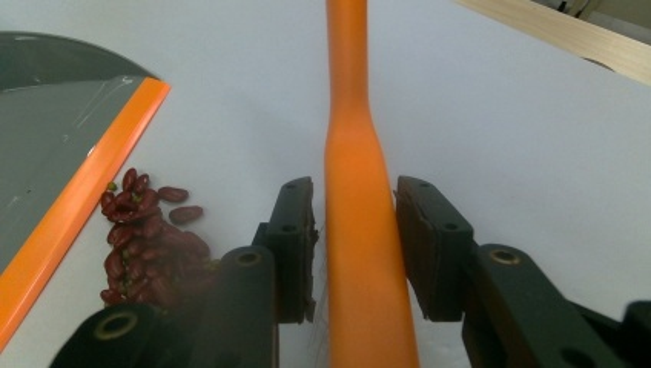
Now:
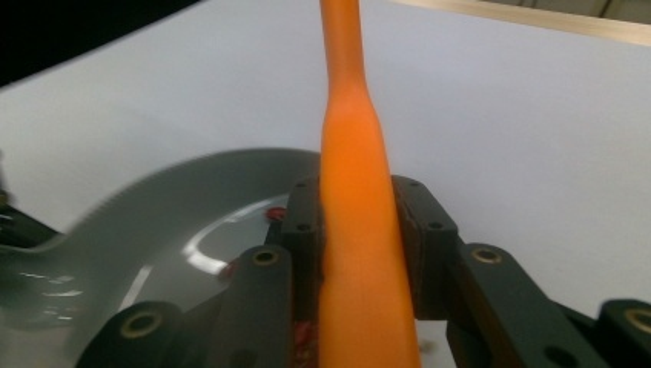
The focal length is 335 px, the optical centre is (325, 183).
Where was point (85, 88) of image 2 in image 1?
out of view
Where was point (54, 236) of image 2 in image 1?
moved
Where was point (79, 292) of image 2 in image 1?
out of view
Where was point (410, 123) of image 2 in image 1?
[243, 68]
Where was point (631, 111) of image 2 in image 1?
[449, 87]
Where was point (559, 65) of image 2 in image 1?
[419, 32]
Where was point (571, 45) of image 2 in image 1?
[444, 14]
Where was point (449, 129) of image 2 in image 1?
[274, 79]
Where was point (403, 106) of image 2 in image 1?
[246, 51]
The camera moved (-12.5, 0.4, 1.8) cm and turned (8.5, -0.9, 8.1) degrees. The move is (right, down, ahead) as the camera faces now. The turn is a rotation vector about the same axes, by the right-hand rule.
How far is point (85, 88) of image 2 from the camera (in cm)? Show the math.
Same point in image 1: out of view, so can't triangulate
Depth by eye ≈ 30.6 cm
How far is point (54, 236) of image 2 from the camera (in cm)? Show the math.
Same point in image 1: it moved, so can't triangulate
Depth by eye ≈ 14.9 cm
